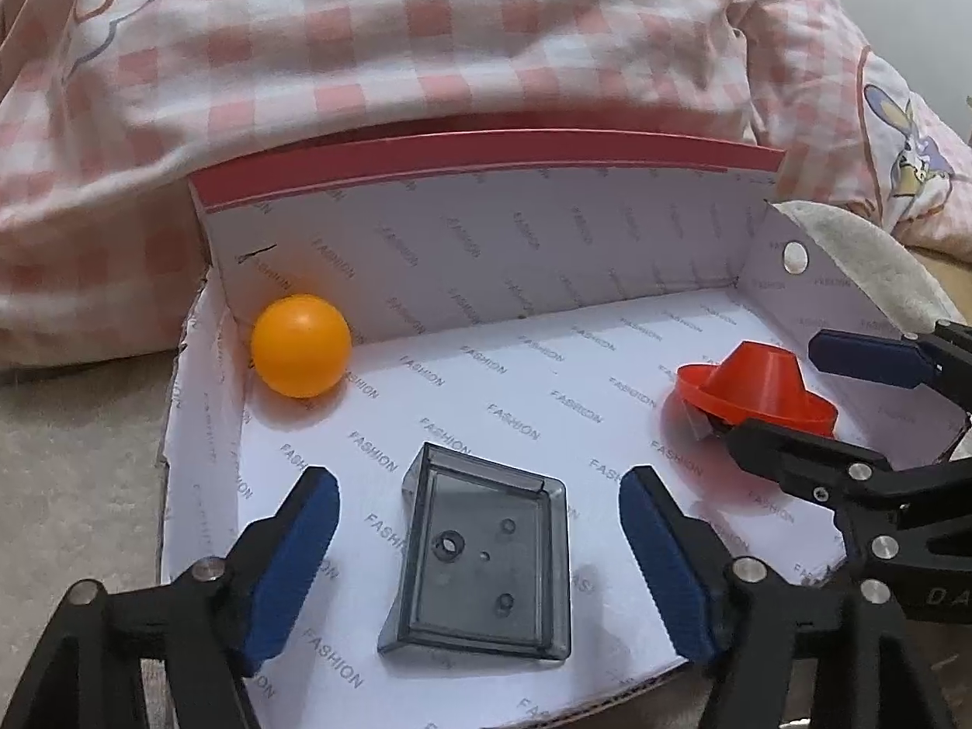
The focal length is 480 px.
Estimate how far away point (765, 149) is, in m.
0.19
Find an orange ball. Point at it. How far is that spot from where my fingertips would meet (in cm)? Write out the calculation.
Where the fingertips would meet: at (476, 470), depth ≈ 13.1 cm
Orange ball: at (300, 339), depth ≈ 16.1 cm
Forward = object depth - fingertip depth = 16.1 - 13.1 = 3.0 cm
Right of the fingertips ≈ -6.2 cm
Down from the fingertips ≈ -3.7 cm
Distance = sqrt(forward^2 + right^2 + down^2) = sqrt(3.0^2 + (-6.2)^2 + (-3.7)^2) = 7.8 cm
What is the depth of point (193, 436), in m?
0.12
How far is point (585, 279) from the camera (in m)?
0.22
